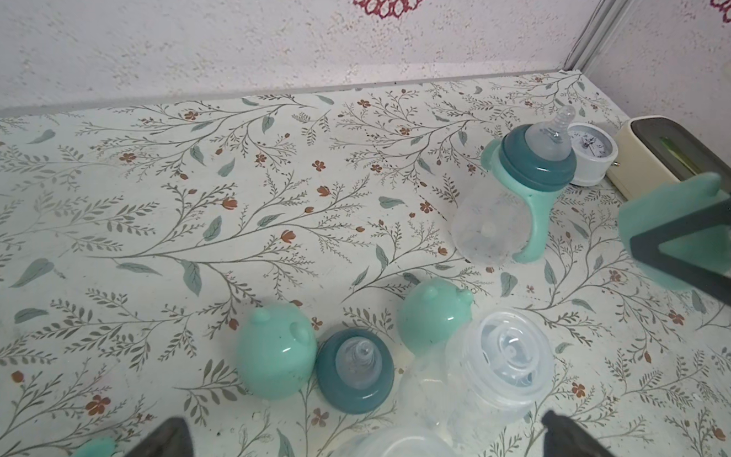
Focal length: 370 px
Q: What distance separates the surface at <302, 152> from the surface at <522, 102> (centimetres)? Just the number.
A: 39.2
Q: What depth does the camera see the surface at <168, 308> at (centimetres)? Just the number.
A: 33.1
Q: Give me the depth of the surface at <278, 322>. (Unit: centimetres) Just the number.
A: 28.9
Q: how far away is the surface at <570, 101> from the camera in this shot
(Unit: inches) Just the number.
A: 25.4
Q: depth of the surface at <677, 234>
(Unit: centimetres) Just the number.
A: 22.9
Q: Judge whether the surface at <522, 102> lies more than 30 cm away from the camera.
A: yes
